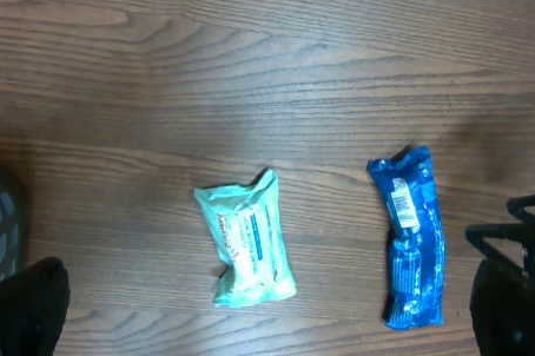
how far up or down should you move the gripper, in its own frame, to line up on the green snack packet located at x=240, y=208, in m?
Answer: The TCP, moving up or down in gripper coordinates to center on the green snack packet located at x=240, y=208, needs to go 0.133 meters down.
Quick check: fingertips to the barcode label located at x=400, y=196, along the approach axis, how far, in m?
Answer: About 0.245 meters, forward only.
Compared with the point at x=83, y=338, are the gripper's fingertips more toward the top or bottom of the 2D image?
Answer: The gripper's fingertips are nearer the top of the 2D image than the point at x=83, y=338.
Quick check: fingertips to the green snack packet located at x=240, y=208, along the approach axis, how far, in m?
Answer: About 0.218 meters, forward only.
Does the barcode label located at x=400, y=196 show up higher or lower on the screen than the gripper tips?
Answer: The barcode label located at x=400, y=196 is higher in the photo.
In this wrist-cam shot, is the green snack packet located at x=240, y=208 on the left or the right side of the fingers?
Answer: Left for the green snack packet located at x=240, y=208.
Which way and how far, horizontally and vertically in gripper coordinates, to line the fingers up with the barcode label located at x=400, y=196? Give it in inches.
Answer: To line the gripper up with the barcode label located at x=400, y=196 in its own frame, it should move 5.2 inches right and 5.4 inches down.
